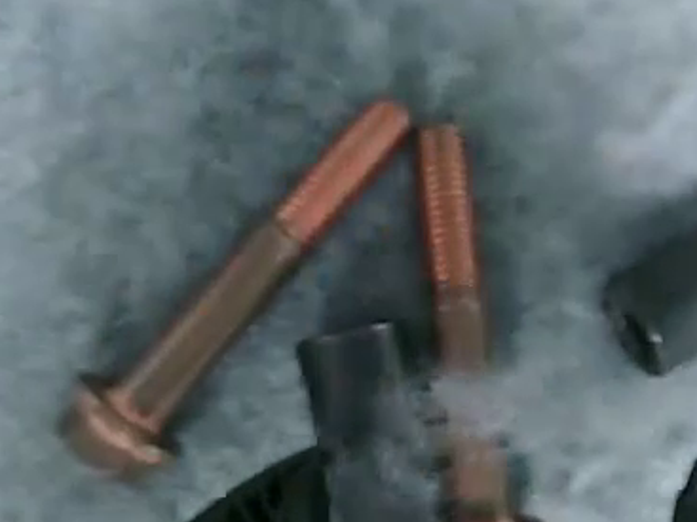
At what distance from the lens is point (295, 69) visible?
0.15 metres

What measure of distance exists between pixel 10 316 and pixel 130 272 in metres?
0.02

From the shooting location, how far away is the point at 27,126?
150 mm

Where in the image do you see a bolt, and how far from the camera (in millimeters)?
(449, 266), 140 millimeters

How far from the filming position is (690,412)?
0.472 ft

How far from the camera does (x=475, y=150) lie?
5.85 inches

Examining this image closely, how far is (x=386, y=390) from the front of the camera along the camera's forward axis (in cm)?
13.4

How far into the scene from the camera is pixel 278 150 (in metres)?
0.15

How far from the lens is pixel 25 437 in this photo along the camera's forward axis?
146 mm

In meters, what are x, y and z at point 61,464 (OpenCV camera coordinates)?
(-0.048, 0.034, 0.145)

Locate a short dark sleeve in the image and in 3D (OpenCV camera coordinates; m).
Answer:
[363, 431], at (0.002, 0.027, 0.133)

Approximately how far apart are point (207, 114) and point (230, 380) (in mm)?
46

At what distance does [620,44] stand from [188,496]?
0.11 metres

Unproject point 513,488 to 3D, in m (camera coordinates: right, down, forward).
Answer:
(0.028, 0.039, 0.143)

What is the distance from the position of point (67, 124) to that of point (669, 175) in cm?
10.4

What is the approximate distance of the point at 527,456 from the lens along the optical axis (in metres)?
0.14
